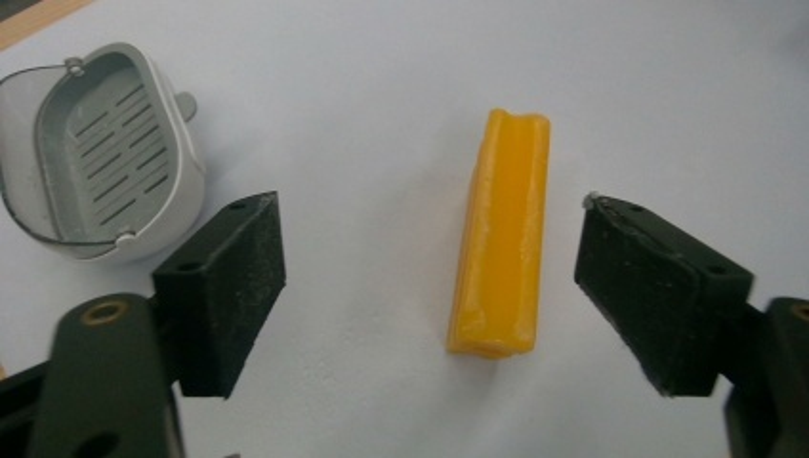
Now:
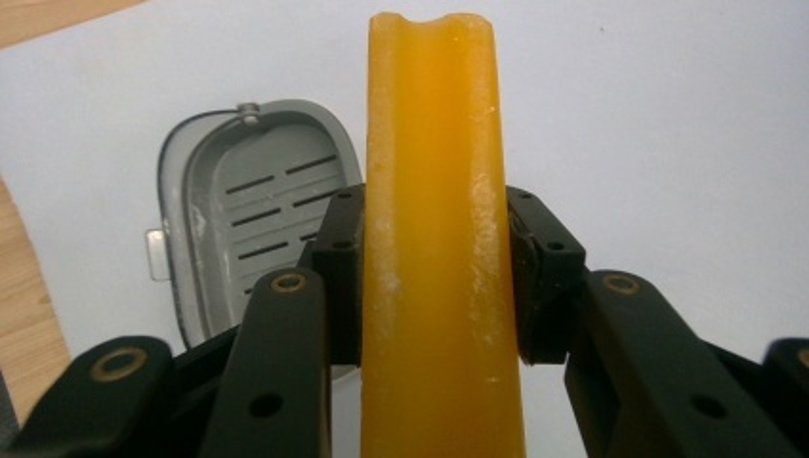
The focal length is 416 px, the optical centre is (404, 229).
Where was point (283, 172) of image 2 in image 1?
[113, 106]
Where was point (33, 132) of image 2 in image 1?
out of view
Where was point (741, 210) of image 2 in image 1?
[537, 51]
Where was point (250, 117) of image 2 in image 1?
[75, 67]
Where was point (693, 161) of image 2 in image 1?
[485, 26]
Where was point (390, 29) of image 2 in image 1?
moved
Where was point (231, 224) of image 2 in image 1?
[81, 156]
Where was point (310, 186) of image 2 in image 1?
[132, 108]
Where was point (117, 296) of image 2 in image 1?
[12, 250]
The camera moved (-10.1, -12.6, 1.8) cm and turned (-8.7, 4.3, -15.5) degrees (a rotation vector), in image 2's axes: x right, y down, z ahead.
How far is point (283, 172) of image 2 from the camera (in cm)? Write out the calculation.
In image 1: (113, 106)
Lens distortion: small
Without the rotation = (113, 106) rotated by (8.7, -4.3, 15.5) degrees = (99, -66)
Parallax in y = -66 - 172 = -238 px
Pixels from centre = -66 - 229 = -295 px
Depth = (focal length * move down - pixels from centre * move ahead) / parallax = (416 * (-12.6) - (-295) * 1.8) / (-238) = (-5241.6 - (-531)) / (-238) = -4710.6 / (-238) = 19.8 cm
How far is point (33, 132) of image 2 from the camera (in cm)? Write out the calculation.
In image 1: out of view, so can't triangulate
Depth by eye: about 22.3 cm
